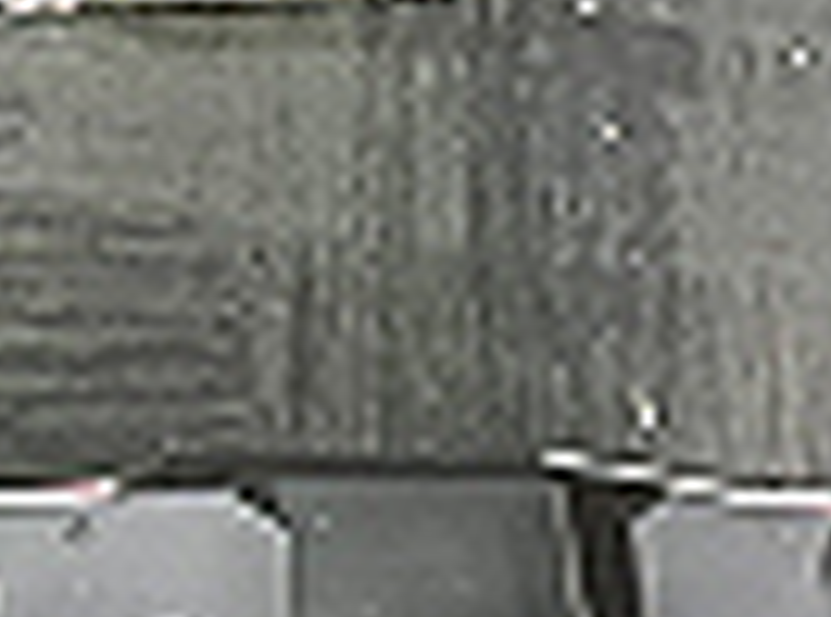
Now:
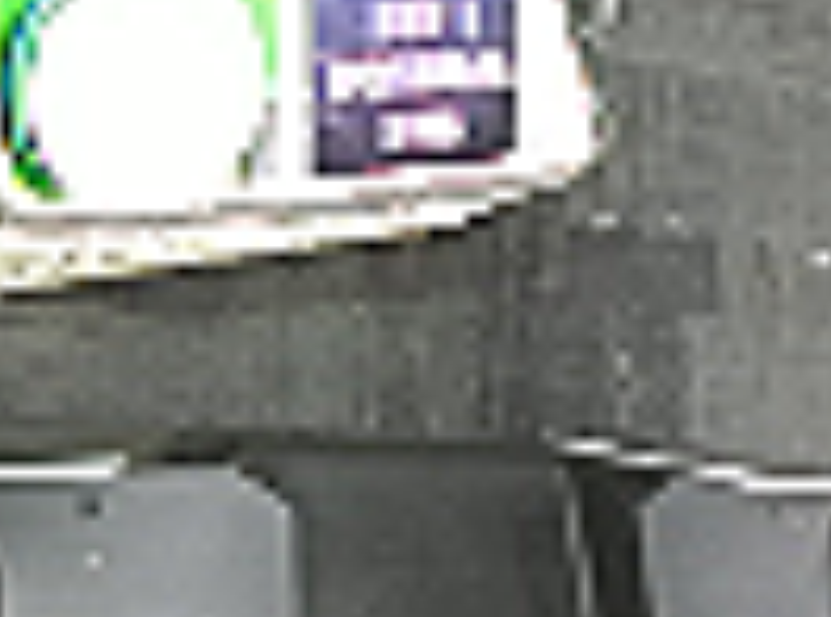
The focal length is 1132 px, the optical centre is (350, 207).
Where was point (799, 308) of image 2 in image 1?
[778, 101]
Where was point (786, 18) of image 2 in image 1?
out of view
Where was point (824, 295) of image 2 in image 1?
[802, 92]
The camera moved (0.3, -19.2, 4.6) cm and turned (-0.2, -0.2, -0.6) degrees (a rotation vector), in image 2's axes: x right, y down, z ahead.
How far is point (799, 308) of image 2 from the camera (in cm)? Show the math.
Same point in image 1: (778, 101)
Lens distortion: small
Without the rotation = (778, 101) rotated by (0.2, 0.2, 0.6) degrees = (784, 101)
Parallax in y = 101 - 308 = -207 px
Pixels from centre = 101 - 207 = -106 px
Depth = (focal length · move down - pixels from centre · move ahead) / parallax = (1132 · (-19.2) - (-106) · 4.6) / (-207) = (-21734.4 - (-487.6)) / (-207) = -21246.8 / (-207) = 102.6 cm
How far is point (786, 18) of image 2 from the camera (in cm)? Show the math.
Same point in image 1: out of view, so can't triangulate
Depth ≈ 109.5 cm
